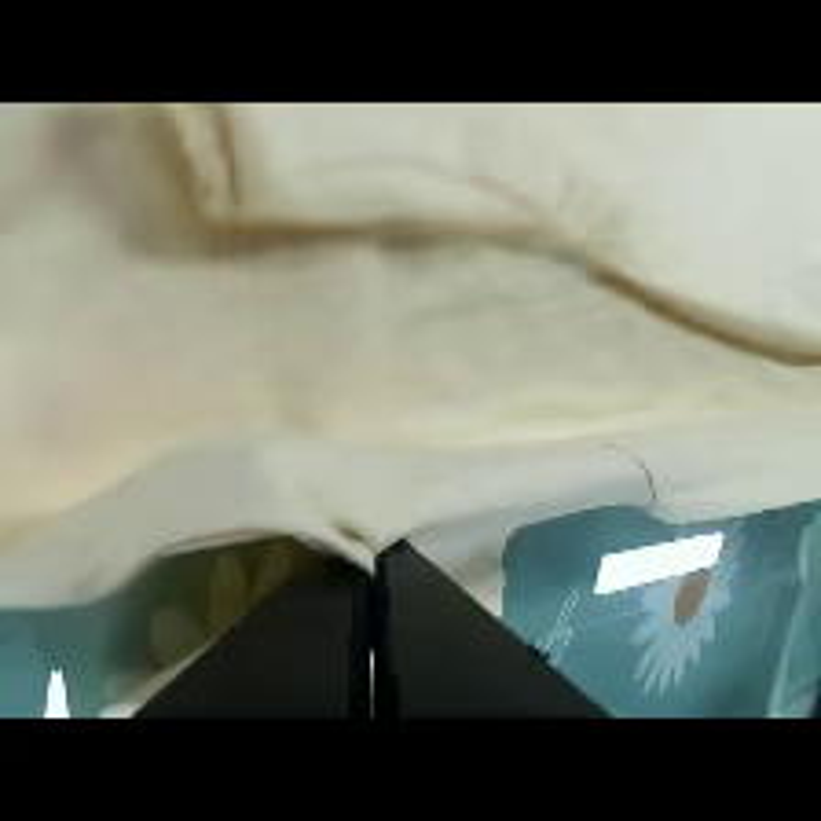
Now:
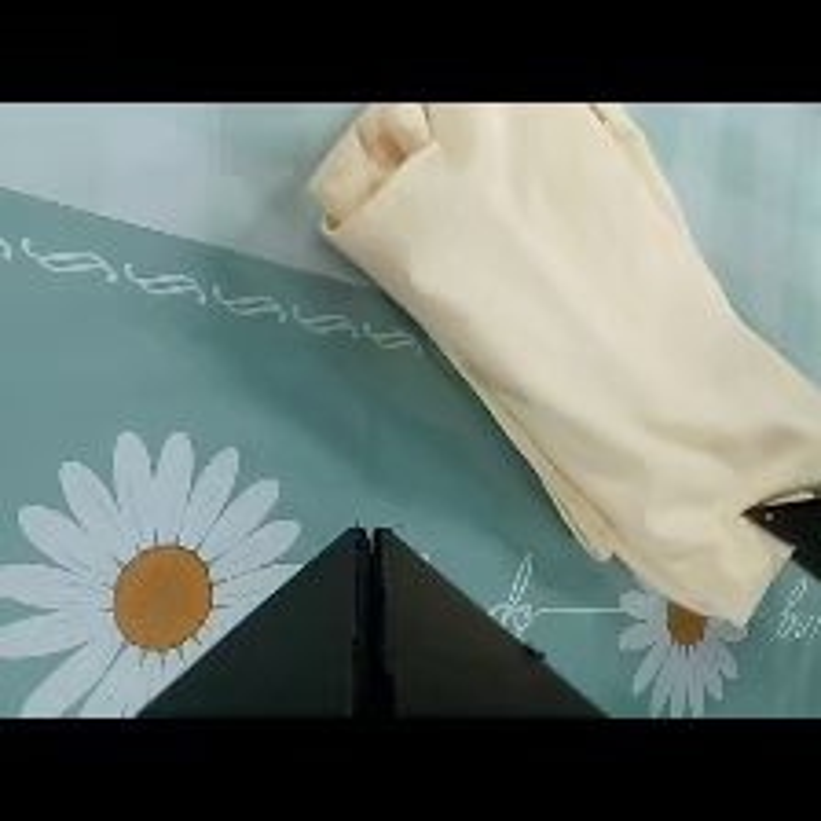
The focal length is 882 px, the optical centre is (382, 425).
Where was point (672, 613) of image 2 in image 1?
[679, 598]
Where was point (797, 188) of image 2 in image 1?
out of view
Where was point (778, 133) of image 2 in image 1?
out of view
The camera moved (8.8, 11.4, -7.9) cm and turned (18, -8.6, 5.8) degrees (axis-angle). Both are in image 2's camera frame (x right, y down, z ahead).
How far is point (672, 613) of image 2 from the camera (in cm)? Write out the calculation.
Same point in image 1: (679, 598)
Lens distortion: small
Without the rotation = (679, 598) rotated by (-18, 8.6, -5.8) degrees = (920, 895)
Disparity in y = 895 - 613 = 282 px
Pixels from centre = 895 - 425 = 470 px
Depth = (focal length * move down - pixels from centre * move ahead) / disparity = (882 * 11.4 - 470 * (-7.9)) / 282 = (10054.8 - (-3713)) / 282 = 13767.8 / 282 = 48.8 cm
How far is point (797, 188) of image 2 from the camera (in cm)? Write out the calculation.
Same point in image 1: out of view, so can't triangulate
Depth ≈ 56.4 cm
